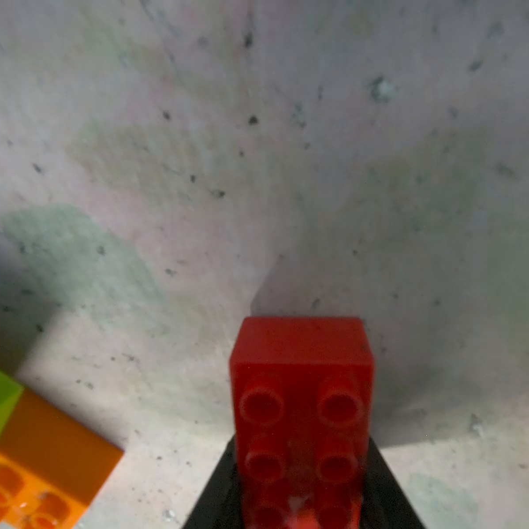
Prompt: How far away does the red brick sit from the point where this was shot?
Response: 6.8 cm

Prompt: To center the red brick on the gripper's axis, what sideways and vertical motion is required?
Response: Right 0.1 cm; up 3.1 cm

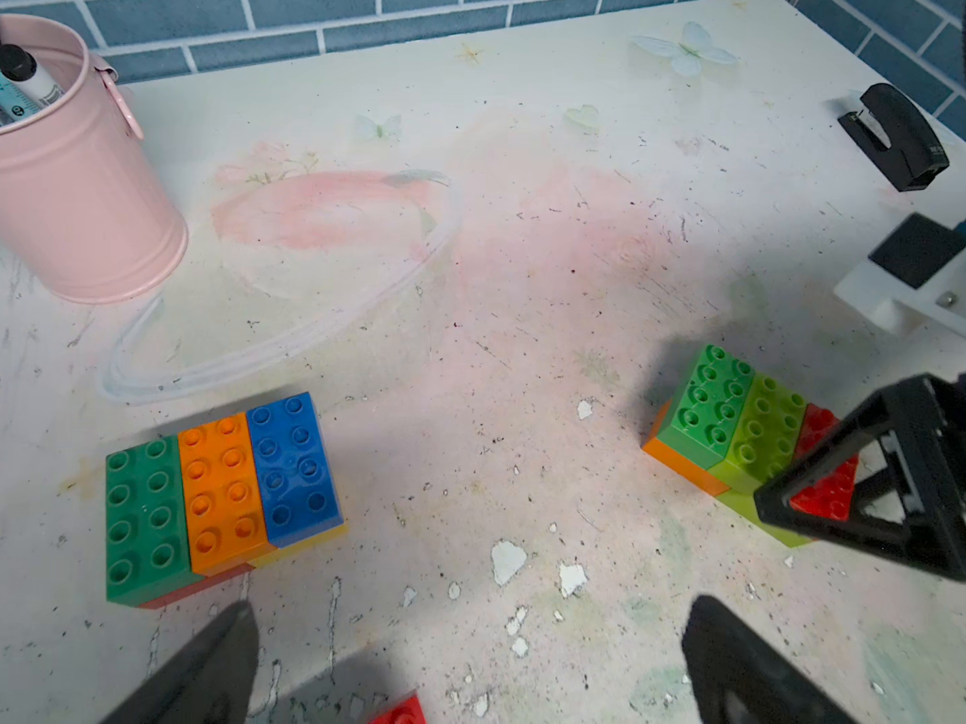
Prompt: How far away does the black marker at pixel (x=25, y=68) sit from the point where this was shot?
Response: 20.3 cm

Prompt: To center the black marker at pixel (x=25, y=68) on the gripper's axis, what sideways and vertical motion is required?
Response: Left 19.8 cm; up 9.9 cm

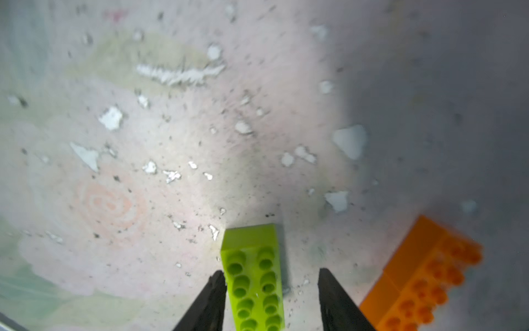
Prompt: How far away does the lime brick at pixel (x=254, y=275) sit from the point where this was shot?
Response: 9.9 cm

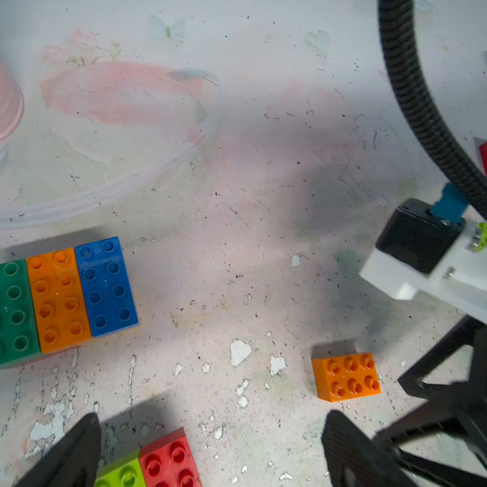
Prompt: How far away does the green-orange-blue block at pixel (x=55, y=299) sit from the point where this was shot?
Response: 18.9 cm

